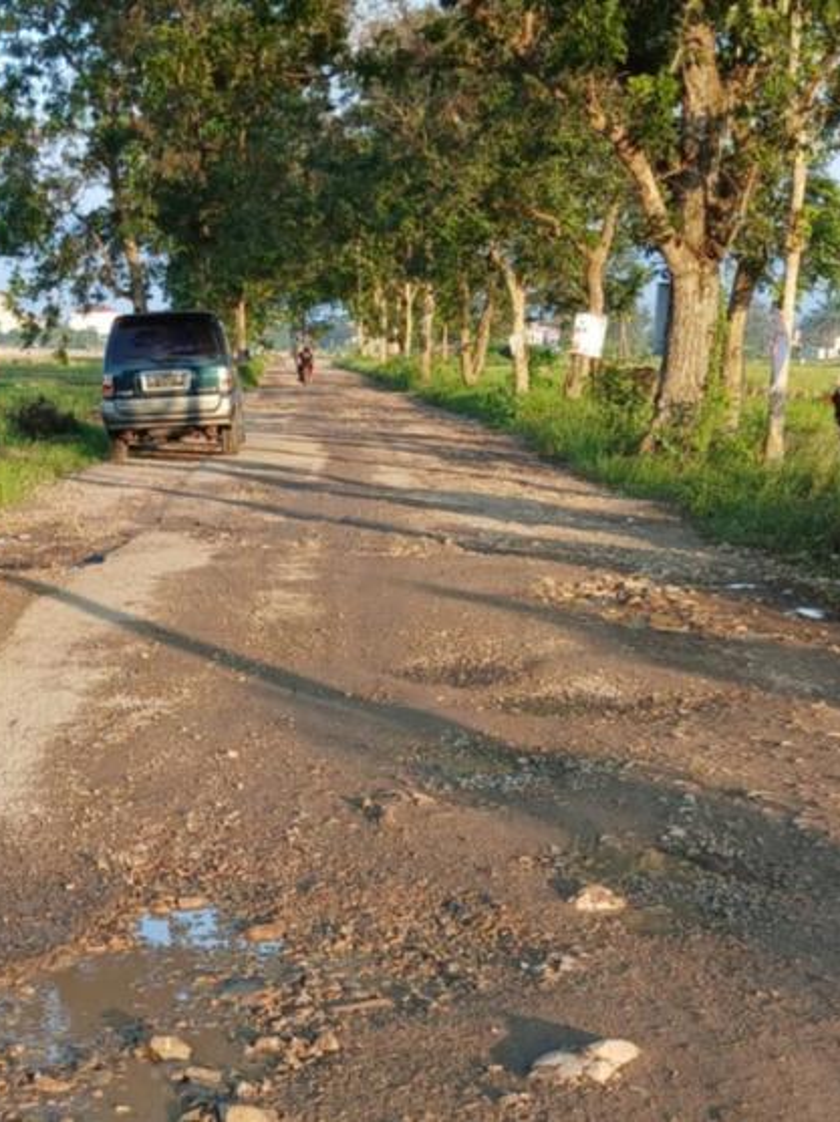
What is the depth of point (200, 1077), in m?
3.031
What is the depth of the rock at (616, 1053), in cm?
305.7
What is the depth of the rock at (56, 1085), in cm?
299.6
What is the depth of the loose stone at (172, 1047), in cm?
314.3
